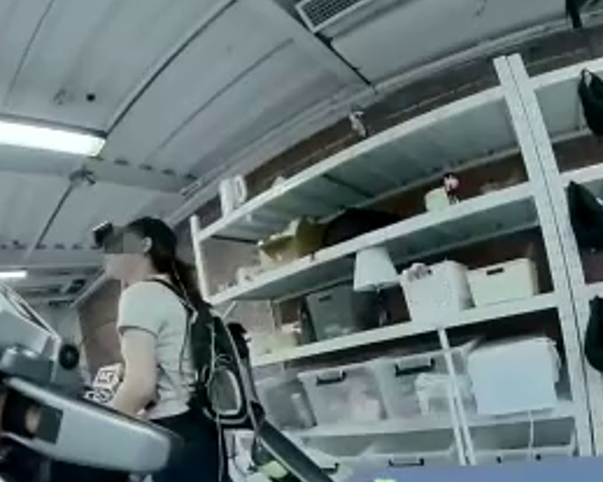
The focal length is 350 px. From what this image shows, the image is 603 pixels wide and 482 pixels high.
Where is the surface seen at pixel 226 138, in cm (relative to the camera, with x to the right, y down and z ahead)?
(-62.0, -84.3, 308.0)

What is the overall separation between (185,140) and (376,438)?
8.674 ft

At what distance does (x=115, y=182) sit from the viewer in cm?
301.3

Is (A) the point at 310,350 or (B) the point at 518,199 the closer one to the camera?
(B) the point at 518,199

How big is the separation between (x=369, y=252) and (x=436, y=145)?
0.609 meters

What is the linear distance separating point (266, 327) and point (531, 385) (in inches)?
79.84

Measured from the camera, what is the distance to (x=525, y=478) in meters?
0.294

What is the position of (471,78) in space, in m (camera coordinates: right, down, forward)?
(0.927, -1.021, 1.940)

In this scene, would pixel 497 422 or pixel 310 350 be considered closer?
pixel 497 422

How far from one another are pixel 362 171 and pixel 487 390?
1.202 meters

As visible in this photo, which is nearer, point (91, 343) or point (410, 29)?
point (410, 29)

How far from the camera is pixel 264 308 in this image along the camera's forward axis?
269.2cm

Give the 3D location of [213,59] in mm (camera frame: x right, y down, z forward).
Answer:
(-573, -1120, 2258)

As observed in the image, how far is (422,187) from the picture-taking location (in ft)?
6.509

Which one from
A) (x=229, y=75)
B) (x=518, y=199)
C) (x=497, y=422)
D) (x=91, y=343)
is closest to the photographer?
(x=497, y=422)

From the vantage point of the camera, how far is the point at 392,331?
1410 millimetres

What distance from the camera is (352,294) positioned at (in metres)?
1.586

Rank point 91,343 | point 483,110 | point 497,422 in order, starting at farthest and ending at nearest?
1. point 91,343
2. point 483,110
3. point 497,422

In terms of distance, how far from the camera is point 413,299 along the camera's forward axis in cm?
139.7

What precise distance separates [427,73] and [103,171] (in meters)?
2.495

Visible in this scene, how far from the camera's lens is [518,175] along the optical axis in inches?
65.49

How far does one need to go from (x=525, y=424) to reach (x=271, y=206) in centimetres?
165.0

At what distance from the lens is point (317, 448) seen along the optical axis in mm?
1584
